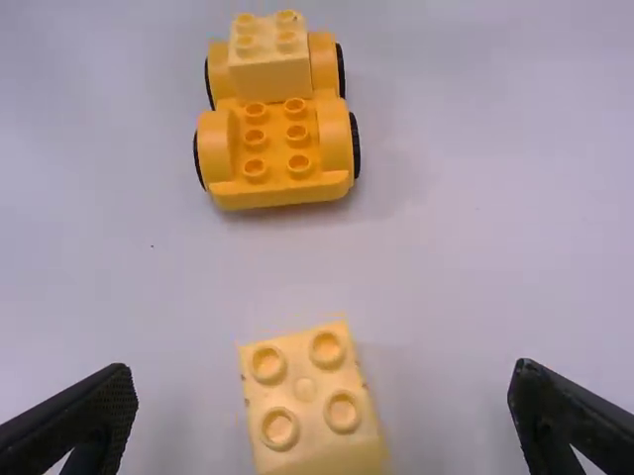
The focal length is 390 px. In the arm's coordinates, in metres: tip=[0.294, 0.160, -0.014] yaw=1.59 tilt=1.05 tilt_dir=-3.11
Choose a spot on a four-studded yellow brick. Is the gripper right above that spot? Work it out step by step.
Four-studded yellow brick: at (317, 450)
Where the gripper would land: (321, 390)
Gap right in the image ~ -0.001 m
Gap up in the image ~ -0.014 m
Image right, in the arm's axes = (cos(yaw), sin(yaw)) = (cos(1.59), sin(1.59)) = (-0.019, 1.000)
Image up, in the arm's axes = (-sin(yaw), cos(yaw)) = (-1.000, -0.019)
Move = gap right * image right + gap up * image up = -0.001 * (-0.019, 1.000) + (-0.014) * (-1.000, -0.019) = (0.014, -0.001) m
Goal = tip + move = (0.294, 0.160) + (0.014, -0.001) = (0.308, 0.159) m
Distance to move = sqrt(0.014**2 + (-0.001)**2) = 0.014 m
Lined up (within 0.02 m)? 0.014 < 0.02, so yes
